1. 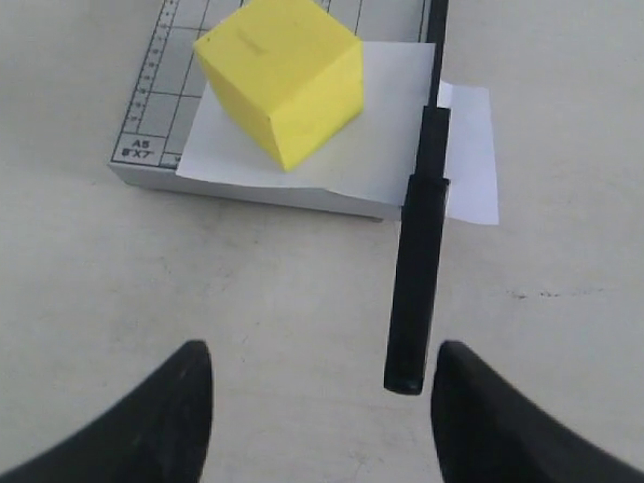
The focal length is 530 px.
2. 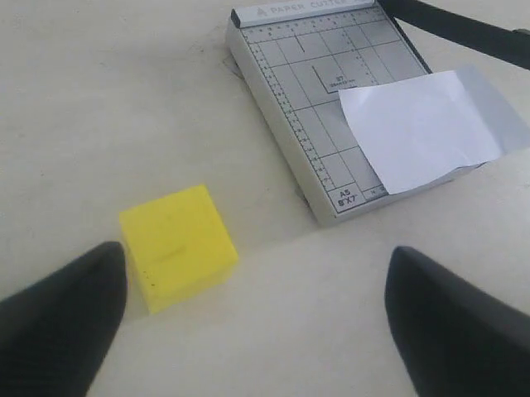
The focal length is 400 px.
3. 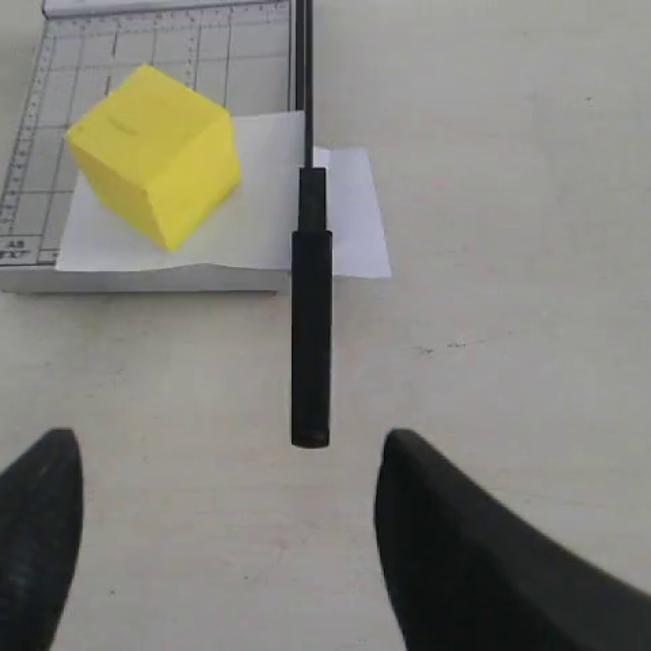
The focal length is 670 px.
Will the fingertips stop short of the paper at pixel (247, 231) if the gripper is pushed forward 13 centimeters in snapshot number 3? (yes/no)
yes
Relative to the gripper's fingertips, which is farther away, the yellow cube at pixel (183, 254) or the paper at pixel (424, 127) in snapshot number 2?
the paper
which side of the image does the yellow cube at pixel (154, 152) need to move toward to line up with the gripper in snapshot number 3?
right
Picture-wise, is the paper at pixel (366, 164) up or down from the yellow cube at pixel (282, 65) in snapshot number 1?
down
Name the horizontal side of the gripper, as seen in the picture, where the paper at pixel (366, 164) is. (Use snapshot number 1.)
right
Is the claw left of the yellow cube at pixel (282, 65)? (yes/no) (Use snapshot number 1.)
no
